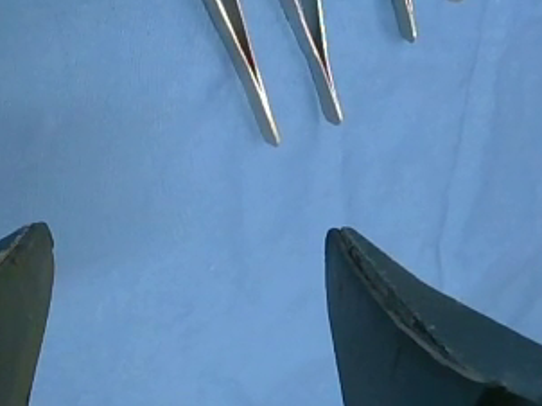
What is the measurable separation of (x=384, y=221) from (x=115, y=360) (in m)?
0.15

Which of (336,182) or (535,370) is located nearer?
(535,370)

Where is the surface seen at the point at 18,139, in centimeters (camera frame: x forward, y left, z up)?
(22.3, 8.2, 2.1)

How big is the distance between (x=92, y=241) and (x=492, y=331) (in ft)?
0.61

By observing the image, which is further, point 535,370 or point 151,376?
point 151,376

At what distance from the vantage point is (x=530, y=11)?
37.9 cm

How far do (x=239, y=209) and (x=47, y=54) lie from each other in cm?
11.0

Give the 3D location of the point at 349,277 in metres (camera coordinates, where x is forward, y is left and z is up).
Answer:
(0.127, -0.014, -0.013)

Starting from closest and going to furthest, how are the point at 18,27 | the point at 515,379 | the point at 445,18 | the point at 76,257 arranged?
1. the point at 515,379
2. the point at 18,27
3. the point at 76,257
4. the point at 445,18

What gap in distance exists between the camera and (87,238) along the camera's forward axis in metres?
0.25

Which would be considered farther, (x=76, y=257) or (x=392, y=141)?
(x=392, y=141)

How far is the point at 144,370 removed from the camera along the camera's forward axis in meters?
0.30

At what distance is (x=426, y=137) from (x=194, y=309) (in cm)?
14.8

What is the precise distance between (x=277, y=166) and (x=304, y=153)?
0.01 meters

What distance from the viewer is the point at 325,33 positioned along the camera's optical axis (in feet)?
0.94

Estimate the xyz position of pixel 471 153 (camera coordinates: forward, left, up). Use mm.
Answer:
(392, -108, 27)

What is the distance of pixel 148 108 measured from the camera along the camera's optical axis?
25.0 cm

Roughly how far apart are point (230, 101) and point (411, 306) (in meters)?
0.18

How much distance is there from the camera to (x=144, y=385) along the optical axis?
298 mm

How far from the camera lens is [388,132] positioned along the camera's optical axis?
341 mm

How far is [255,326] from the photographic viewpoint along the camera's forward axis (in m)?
0.33

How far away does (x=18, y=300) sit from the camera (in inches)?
4.74

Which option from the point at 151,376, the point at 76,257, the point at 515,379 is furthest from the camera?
the point at 151,376
